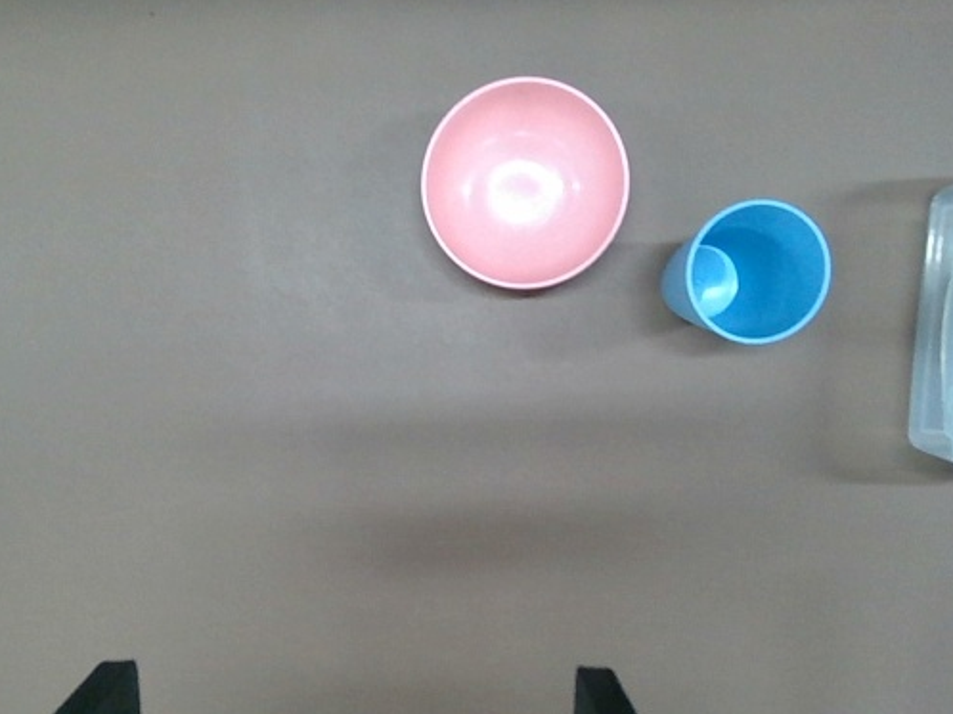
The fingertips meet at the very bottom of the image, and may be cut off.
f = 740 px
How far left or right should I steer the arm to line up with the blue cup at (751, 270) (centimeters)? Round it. right: 25
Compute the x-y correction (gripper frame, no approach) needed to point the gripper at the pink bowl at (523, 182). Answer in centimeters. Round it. right: 9; up: 18
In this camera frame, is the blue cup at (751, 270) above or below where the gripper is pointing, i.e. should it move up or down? up
